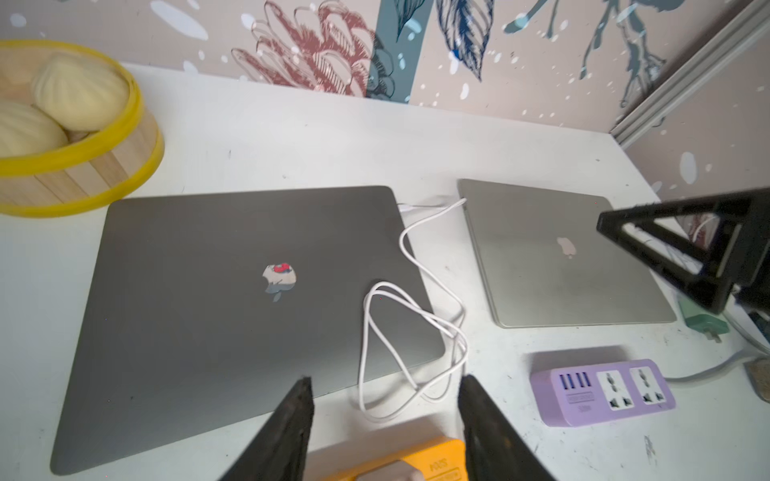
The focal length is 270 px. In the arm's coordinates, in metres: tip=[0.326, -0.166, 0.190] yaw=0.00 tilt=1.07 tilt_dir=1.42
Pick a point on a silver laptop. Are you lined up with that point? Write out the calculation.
Silver laptop: at (560, 277)
Where the gripper would land if it went straight down: (328, 409)
Error right in the image ~ 0.294 m
Error up in the image ~ 0.146 m
Image right, in the arm's axes = (cos(yaw), sin(yaw)) = (cos(0.00), sin(0.00)) = (1.000, 0.000)
Image up, in the arm's axes = (-sin(yaw), cos(yaw)) = (0.000, 1.000)
Move = error right * image right + error up * image up = 0.294 * (1.000, 0.000) + 0.146 * (0.000, 1.000) = (0.294, 0.146) m
Target = tip + move = (0.326, -0.166) + (0.294, 0.146) = (0.620, -0.020) m
Distance to move = sqrt(0.294**2 + 0.146**2) = 0.328 m
Lined up (within 0.02 m)? 0.328 >= 0.02, so no
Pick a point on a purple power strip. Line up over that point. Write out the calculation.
Purple power strip: at (584, 395)
Where the gripper would land if it went straight down: (328, 409)
Error right in the image ~ 0.252 m
Error up in the image ~ 0.013 m
Image right, in the arm's axes = (cos(yaw), sin(yaw)) = (cos(0.00), sin(0.00)) = (1.000, 0.000)
Image up, in the arm's axes = (-sin(yaw), cos(yaw)) = (0.000, 1.000)
Move = error right * image right + error up * image up = 0.252 * (1.000, 0.000) + 0.013 * (0.000, 1.000) = (0.252, 0.013) m
Target = tip + move = (0.326, -0.166) + (0.252, 0.013) = (0.578, -0.153) m
Distance to move = sqrt(0.252**2 + 0.013**2) = 0.252 m
Lined up already (within 0.02 m)? 0.252 >= 0.02, so no
